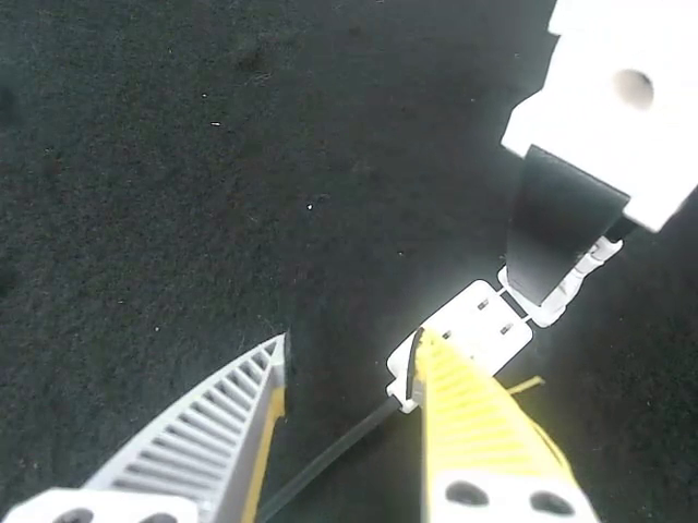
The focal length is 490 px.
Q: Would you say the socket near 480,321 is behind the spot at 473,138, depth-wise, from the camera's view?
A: nope
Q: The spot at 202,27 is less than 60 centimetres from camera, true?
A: yep
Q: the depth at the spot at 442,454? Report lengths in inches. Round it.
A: about 3 inches
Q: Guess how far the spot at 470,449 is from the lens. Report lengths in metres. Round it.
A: about 0.09 metres
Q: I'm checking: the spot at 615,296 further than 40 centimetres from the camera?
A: nope
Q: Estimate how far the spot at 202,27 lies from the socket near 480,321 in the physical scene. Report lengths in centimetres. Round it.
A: about 22 centimetres
